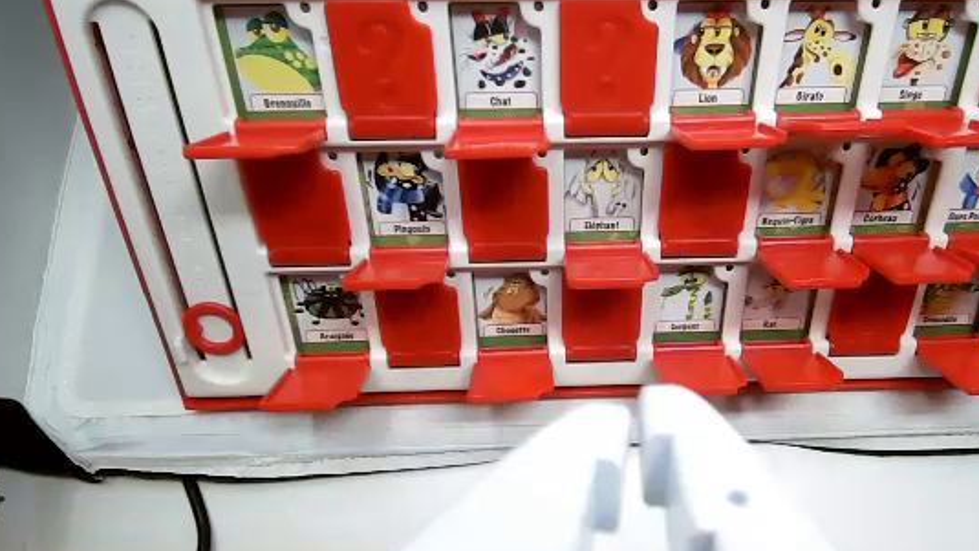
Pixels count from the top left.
<question>In this image, is the card near (271, 63) narrower than 0.04 m?</question>
<answer>yes</answer>
